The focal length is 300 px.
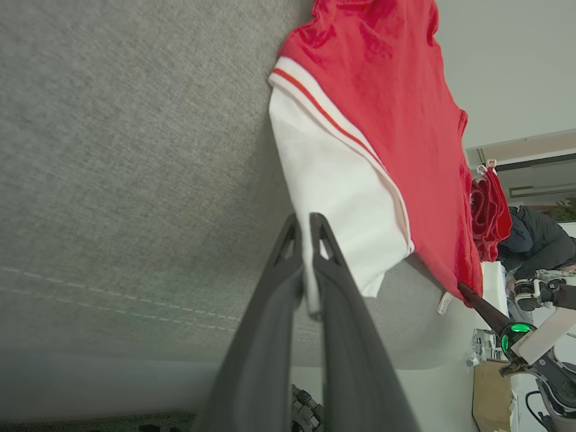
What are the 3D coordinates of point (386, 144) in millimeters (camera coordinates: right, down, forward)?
(71, -51, 205)

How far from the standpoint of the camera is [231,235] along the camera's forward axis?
0.137m

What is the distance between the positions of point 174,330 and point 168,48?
11.0 cm

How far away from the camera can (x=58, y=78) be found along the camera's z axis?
8.5 centimetres

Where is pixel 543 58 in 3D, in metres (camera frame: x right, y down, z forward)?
(0.711, -0.438, 0.739)

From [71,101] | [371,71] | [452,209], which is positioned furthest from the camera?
[452,209]

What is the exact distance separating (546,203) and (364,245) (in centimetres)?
429.1

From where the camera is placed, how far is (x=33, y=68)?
81 millimetres

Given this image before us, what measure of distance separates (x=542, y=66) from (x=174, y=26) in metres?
1.069

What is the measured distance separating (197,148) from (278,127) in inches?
1.75

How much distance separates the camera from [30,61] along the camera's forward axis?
0.263 feet

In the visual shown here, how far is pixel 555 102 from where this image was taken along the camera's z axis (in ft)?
2.822

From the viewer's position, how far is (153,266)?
0.112 meters

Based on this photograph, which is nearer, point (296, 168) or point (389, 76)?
point (296, 168)

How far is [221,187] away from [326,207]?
2.13 inches

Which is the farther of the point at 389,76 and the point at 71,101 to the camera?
the point at 389,76

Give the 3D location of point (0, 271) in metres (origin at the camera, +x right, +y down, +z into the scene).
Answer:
(-0.079, 0.015, 0.080)

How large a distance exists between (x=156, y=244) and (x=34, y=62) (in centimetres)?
6.7

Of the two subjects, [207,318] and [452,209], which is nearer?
[207,318]

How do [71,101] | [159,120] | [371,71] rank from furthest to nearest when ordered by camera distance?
[371,71] → [159,120] → [71,101]

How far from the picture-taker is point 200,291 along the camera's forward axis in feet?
0.415

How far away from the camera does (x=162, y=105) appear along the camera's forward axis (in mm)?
109

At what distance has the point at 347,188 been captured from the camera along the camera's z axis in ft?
0.536
